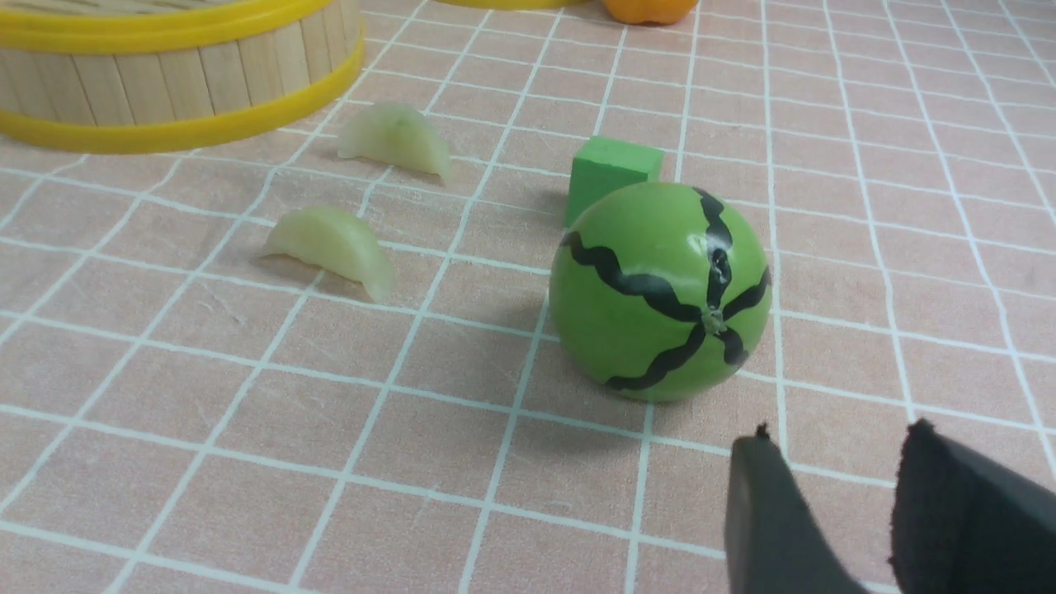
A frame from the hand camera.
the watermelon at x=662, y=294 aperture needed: 3 inches
